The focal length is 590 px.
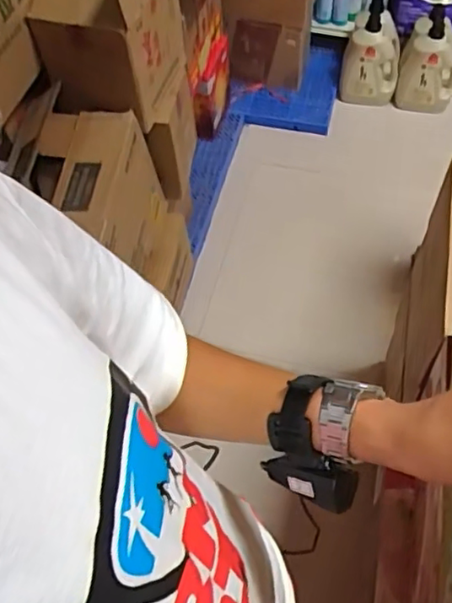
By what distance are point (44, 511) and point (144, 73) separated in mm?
1284

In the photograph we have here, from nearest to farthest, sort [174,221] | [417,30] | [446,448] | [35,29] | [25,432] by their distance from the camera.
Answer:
1. [25,432]
2. [446,448]
3. [35,29]
4. [174,221]
5. [417,30]

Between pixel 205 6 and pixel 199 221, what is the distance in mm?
743

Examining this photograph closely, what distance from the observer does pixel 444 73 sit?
7.372 ft

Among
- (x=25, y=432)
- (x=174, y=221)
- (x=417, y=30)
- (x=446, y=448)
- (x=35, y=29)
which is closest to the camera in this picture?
(x=25, y=432)

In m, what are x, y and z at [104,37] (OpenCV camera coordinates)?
(-0.252, -0.550, 1.216)

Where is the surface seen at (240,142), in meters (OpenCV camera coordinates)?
(0.062, -0.649, 2.369)

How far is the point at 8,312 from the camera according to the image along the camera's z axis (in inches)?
10.60

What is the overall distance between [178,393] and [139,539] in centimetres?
19.2

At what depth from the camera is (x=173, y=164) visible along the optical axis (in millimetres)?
1609

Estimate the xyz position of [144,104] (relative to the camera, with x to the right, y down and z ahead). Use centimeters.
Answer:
(-19.4, -47.4, 141.0)

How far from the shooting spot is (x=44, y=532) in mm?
238

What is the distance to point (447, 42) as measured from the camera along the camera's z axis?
2097 millimetres

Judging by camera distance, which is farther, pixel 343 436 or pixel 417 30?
pixel 417 30

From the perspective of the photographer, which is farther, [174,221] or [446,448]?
[174,221]

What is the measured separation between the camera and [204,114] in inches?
84.47

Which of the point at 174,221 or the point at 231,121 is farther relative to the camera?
the point at 231,121

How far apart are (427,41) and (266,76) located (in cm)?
63.3

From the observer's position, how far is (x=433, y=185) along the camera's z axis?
2.307 meters

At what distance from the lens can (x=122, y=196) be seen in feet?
4.768

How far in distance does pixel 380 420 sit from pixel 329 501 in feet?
0.308

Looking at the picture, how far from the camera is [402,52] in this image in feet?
7.361

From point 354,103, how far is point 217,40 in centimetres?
70.0
